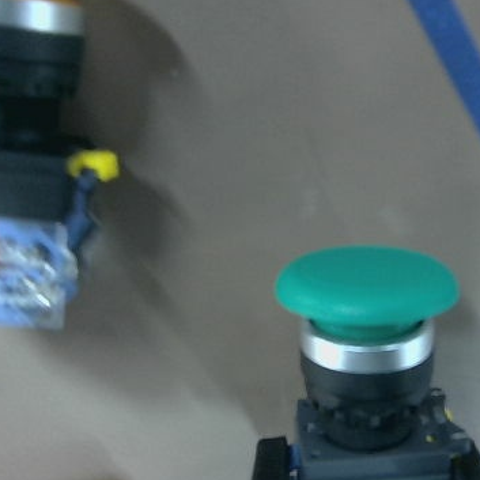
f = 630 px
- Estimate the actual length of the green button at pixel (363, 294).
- 39 mm
